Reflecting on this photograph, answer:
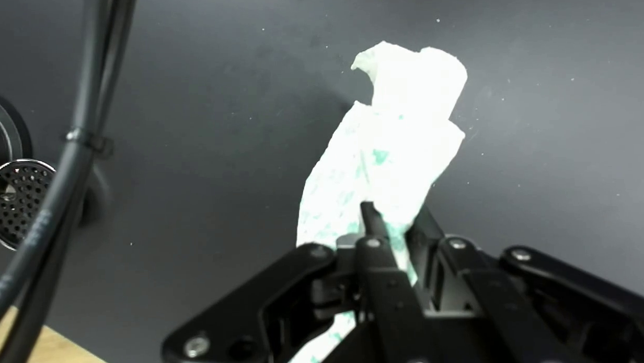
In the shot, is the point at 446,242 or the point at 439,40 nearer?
the point at 446,242

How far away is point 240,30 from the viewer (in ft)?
1.253

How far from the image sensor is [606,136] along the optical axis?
38.0 cm

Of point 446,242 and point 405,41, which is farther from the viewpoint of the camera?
point 405,41

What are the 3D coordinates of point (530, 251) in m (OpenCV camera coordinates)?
(0.066, 0.022, 0.121)

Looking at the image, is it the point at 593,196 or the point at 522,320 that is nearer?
the point at 522,320

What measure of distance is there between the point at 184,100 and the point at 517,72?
0.333m

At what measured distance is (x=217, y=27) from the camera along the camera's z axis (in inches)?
15.06

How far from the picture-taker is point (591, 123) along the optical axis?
1.245 feet

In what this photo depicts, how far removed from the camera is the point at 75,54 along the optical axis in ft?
1.277

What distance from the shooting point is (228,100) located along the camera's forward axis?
1.275ft

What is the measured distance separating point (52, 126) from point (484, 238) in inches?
18.07

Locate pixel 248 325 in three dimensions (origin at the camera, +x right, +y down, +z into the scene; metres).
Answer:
(-0.017, 0.033, 0.089)

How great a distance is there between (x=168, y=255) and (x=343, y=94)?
0.248 m

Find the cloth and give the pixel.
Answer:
(392, 146)

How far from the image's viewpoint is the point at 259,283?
104 millimetres

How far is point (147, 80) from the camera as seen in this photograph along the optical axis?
389mm

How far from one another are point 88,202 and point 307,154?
9.22 inches
